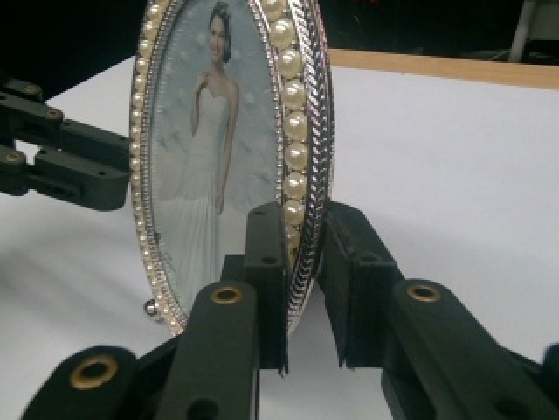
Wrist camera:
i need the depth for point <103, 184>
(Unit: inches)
6.9

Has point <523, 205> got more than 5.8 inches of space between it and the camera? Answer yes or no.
Yes.

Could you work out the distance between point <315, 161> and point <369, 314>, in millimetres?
39

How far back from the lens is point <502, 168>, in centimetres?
27.0

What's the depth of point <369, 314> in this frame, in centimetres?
7.6

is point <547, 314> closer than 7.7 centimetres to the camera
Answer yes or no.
No.

